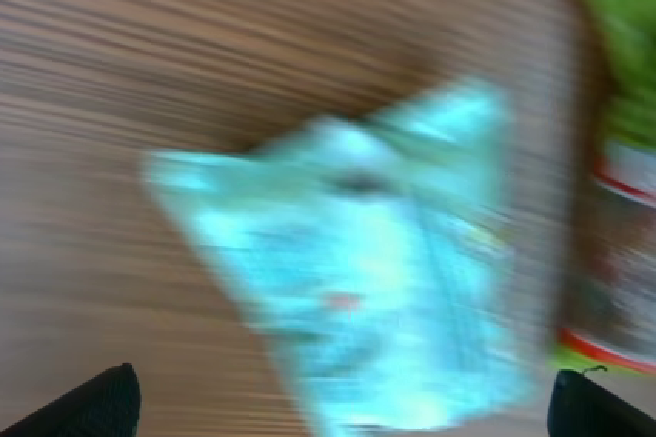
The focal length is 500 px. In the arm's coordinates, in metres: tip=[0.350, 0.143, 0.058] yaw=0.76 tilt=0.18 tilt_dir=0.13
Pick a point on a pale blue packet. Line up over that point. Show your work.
Pale blue packet: at (345, 226)
Going straight down, the gripper lands at: (312, 214)
Offset right in the image ≈ 0.010 m
Offset up in the image ≈ -0.005 m
Image right, in the arm's axes = (cos(yaw), sin(yaw)) = (cos(0.76), sin(0.76)) = (0.725, 0.689)
Image up, in the arm's axes = (-sin(yaw), cos(yaw)) = (-0.689, 0.725)
Move = offset right × image right + offset up × image up = 0.010 × (0.725, 0.689) + (-0.005) × (-0.689, 0.725) = (0.011, 0.003) m
New position = tip + move = (0.350, 0.143) + (0.011, 0.003) = (0.361, 0.146) m
Length of the move = √(0.011² + 0.003²) = 0.011 m
Lined up already (within 0.02 m)? 0.011 < 0.02, so yes
